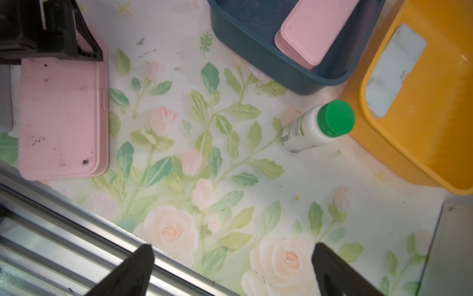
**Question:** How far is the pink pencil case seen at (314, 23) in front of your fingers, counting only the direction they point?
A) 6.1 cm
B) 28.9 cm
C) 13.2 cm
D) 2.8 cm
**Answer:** B) 28.9 cm

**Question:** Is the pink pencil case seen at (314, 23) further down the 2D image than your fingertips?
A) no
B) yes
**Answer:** A) no

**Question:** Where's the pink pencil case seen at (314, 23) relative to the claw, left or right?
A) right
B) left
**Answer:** A) right

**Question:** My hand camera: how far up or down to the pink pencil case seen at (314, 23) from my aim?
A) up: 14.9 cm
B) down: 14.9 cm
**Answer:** A) up: 14.9 cm

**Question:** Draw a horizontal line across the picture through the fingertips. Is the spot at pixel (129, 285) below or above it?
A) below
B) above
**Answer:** A) below

